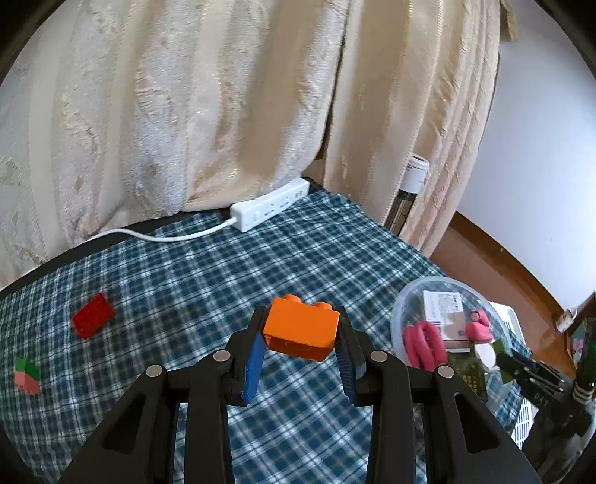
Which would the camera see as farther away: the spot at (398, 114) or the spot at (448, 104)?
spot at (448, 104)

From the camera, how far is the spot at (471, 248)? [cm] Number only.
185.2

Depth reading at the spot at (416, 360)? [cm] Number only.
21.6

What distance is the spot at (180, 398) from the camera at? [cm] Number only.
6.3

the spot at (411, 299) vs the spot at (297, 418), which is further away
spot at (411, 299)

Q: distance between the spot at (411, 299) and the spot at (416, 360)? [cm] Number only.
9.0

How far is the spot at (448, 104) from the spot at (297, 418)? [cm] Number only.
93.0

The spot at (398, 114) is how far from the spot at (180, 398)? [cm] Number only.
56.9

